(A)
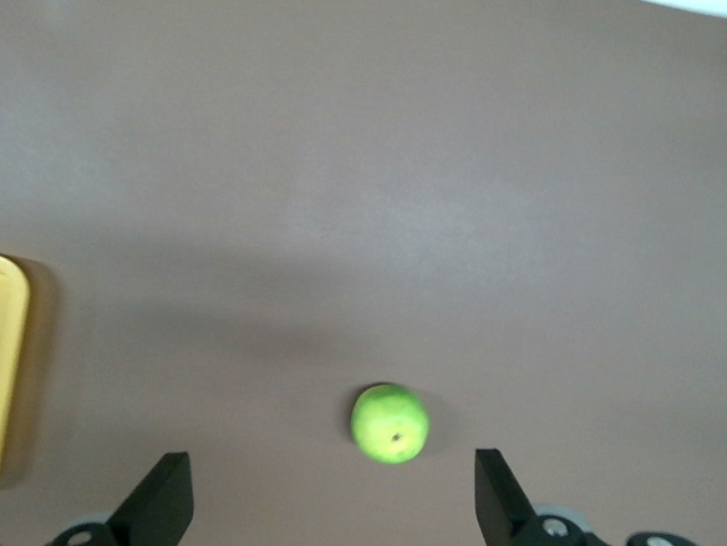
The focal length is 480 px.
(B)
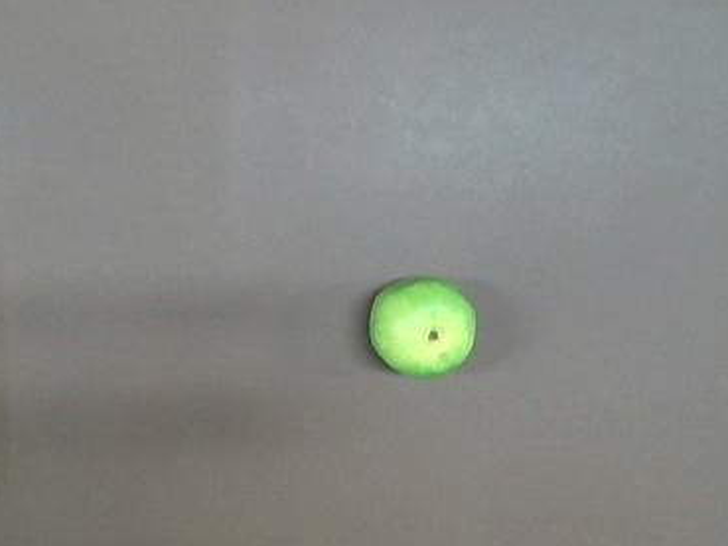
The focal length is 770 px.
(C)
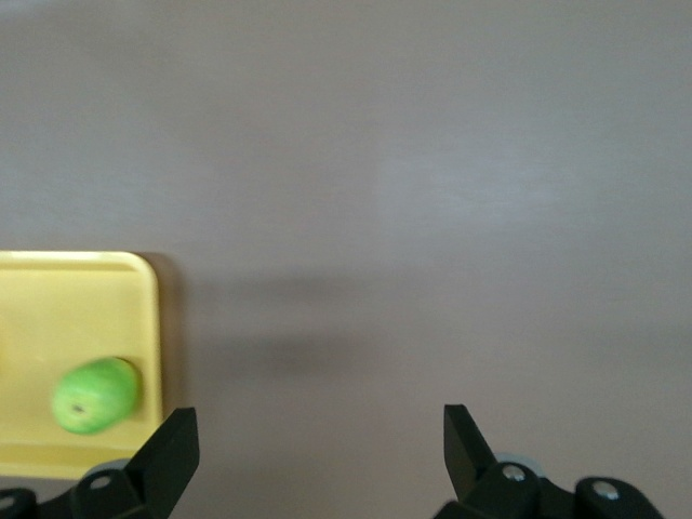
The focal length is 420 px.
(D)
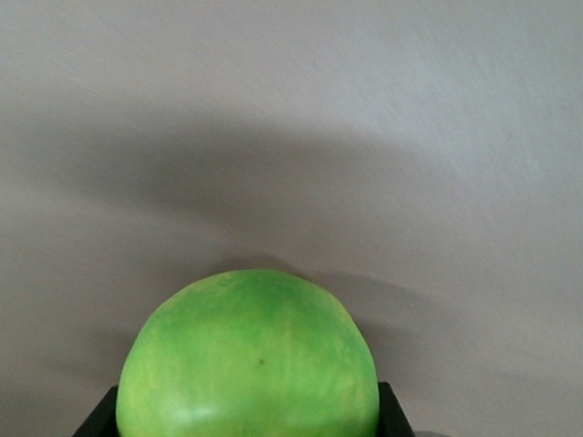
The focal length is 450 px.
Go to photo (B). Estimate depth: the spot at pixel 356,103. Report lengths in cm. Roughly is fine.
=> approx. 60 centimeters
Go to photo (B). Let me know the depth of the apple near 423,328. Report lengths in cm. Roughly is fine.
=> approx. 55 centimeters
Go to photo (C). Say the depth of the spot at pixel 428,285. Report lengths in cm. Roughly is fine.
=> approx. 44 centimeters
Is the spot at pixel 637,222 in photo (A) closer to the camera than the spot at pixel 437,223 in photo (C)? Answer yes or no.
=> no
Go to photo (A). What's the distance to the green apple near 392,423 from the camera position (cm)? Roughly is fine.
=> approx. 47 centimeters
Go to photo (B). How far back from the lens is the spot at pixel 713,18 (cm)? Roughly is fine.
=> approx. 60 centimeters
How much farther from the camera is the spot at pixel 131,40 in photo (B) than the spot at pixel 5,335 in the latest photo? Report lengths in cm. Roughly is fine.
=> 40 centimeters
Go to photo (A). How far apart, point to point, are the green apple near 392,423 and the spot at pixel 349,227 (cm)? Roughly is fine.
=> approx. 21 centimeters
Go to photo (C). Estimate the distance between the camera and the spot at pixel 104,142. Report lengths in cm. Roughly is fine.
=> approx. 47 centimeters
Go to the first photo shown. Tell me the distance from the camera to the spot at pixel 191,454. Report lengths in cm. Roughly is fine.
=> approx. 53 centimeters
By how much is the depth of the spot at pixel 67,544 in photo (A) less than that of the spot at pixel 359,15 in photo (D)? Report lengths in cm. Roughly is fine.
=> 5 centimeters
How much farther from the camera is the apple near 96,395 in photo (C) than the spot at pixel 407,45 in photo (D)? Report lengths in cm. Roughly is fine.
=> 27 centimeters
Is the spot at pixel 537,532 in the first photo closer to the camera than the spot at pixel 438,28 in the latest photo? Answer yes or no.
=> yes
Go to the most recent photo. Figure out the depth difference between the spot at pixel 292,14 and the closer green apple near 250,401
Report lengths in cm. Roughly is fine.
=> approx. 5 centimeters
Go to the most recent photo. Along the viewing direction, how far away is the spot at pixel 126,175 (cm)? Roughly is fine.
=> approx. 17 centimeters
